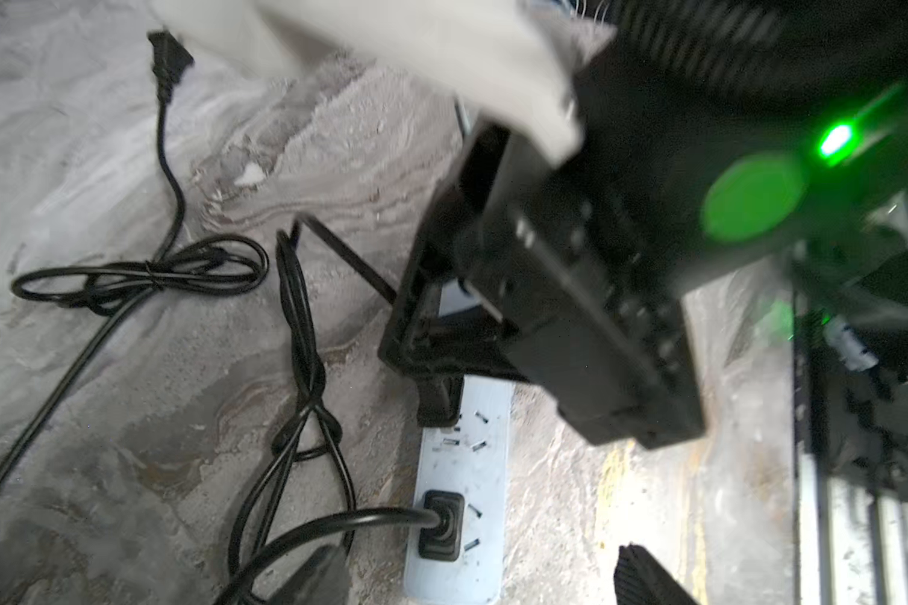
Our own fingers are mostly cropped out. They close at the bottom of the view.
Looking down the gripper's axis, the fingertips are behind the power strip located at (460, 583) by 5 cm.
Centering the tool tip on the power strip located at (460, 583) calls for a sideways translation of 1 cm to the left.
